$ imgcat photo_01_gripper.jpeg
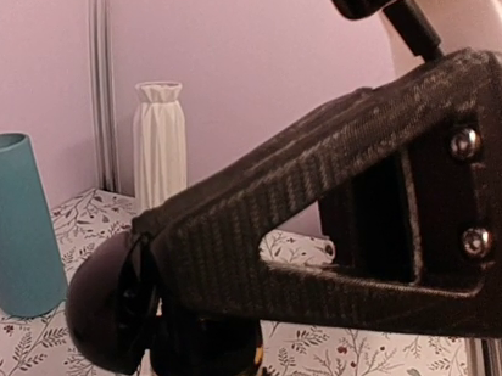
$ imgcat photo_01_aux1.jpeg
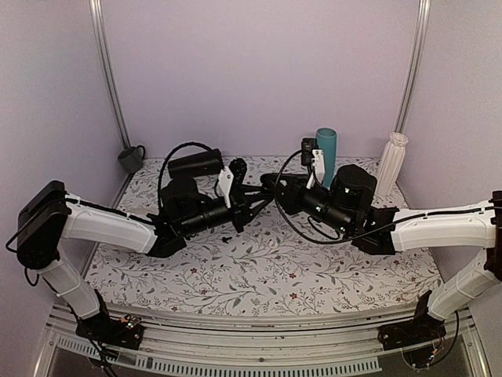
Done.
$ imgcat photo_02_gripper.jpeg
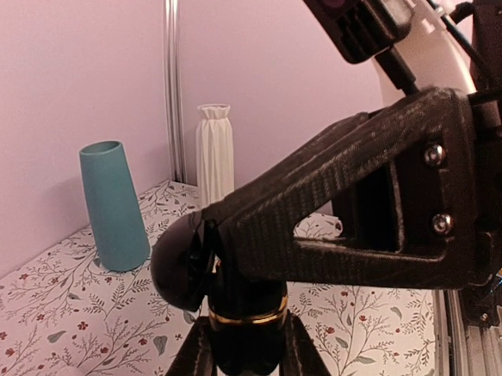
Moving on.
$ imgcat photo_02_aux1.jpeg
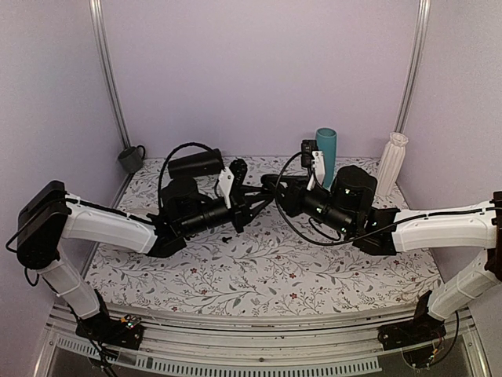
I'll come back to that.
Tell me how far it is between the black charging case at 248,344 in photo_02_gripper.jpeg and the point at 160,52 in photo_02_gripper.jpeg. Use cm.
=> roughly 78.8 centimeters
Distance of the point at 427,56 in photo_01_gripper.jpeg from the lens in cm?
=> 11.4 centimeters or so.
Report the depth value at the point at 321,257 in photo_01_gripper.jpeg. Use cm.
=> Somewhere near 62.3 centimeters.
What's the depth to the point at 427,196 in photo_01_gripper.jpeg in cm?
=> It's 8.9 centimeters away.
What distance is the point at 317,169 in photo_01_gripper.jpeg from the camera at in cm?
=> Maybe 7.4 centimeters.
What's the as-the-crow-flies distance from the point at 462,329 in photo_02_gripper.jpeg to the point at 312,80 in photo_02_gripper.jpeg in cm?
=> 56.6 centimeters or so.
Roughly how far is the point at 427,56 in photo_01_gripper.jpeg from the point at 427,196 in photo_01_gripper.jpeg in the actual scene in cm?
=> It comes to 5.0 centimeters.
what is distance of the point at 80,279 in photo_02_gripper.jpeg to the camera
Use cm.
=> Close to 43.7 centimeters.
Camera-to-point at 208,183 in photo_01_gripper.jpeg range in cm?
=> It's roughly 7.6 centimeters from the lens.
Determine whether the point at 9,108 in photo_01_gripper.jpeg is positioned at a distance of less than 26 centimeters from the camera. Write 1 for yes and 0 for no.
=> 0
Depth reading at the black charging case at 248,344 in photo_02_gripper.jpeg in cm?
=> 7.1 centimeters or so.
